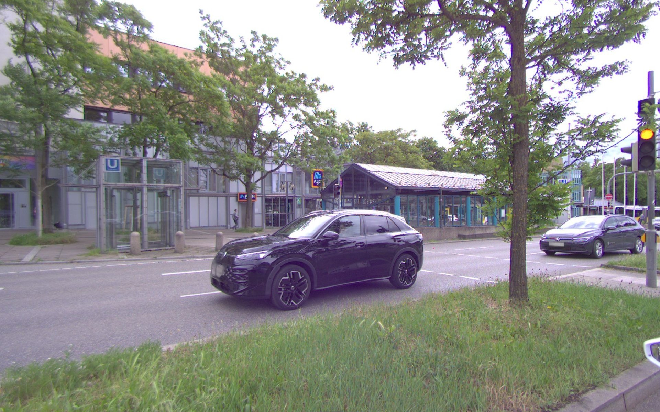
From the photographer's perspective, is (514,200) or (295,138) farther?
(295,138)

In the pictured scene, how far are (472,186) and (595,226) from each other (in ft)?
34.1

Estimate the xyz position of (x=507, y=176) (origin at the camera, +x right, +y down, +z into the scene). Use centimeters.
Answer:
(240, -41, 464)

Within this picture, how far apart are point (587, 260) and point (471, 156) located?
303 inches

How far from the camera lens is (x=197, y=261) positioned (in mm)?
10963

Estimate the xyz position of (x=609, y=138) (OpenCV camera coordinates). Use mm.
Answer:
(3404, -832, 4162)

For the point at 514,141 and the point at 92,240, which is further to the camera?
the point at 92,240

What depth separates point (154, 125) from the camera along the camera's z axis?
49.1 feet

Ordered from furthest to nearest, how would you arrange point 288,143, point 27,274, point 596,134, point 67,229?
point 288,143 > point 67,229 > point 27,274 > point 596,134

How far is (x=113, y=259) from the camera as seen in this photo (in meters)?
11.3

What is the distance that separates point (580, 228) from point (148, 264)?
47.8 feet

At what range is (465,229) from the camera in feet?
74.3

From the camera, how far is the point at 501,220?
15.4 feet

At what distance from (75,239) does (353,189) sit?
48.1ft

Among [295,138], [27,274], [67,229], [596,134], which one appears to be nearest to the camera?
[596,134]

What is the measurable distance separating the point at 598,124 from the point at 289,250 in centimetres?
441

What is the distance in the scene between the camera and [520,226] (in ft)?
14.3

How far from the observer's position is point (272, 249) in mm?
5423

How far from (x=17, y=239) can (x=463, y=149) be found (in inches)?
714

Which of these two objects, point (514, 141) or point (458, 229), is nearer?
point (514, 141)

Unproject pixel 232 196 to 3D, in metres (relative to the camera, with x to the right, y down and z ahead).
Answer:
(-8.83, -1.00, 29.77)

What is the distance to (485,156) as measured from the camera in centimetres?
480

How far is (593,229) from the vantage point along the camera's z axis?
38.7ft
